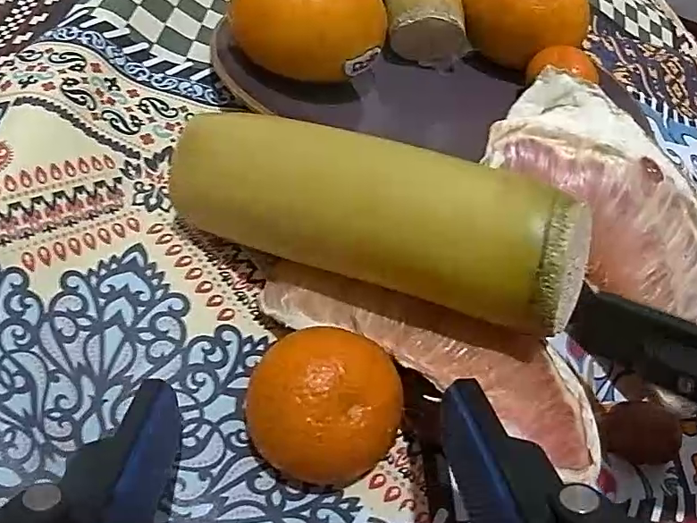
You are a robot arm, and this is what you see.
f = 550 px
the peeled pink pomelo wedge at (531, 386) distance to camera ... 12.2 centimeters
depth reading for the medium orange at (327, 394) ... 11.5 centimeters
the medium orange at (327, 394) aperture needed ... 3.5 centimeters
